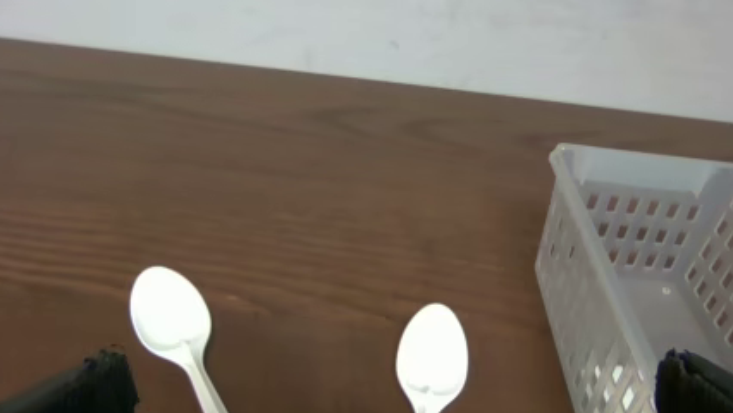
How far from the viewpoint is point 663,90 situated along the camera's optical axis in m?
0.583

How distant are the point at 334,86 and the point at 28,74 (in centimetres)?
28.5

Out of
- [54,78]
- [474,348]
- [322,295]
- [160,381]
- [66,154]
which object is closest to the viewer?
[160,381]

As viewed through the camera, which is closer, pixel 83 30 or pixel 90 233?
pixel 90 233

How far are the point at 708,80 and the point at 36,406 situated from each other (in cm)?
66.3

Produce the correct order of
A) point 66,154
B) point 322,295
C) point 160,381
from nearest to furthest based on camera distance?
point 160,381, point 322,295, point 66,154

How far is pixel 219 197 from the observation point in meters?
0.408

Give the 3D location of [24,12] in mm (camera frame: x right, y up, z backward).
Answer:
(-339, 192, -558)

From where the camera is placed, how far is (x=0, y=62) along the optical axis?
1.772 ft

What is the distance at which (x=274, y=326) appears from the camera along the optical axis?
1.042 ft

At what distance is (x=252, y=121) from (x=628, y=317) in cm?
36.5

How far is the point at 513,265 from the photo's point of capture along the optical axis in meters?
0.381

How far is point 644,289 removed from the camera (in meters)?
0.371

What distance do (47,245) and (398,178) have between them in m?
0.249

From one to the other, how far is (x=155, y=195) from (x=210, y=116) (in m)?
0.124

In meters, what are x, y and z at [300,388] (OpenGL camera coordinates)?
(-0.033, -0.092, -0.287)

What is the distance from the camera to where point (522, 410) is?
289 mm

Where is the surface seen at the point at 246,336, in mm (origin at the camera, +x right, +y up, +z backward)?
(-65, -71, -310)

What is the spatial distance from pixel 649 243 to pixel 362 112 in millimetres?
281

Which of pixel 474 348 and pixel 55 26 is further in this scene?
pixel 55 26

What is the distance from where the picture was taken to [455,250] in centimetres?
38.8

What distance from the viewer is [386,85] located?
0.587 m

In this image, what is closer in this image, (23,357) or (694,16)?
(23,357)
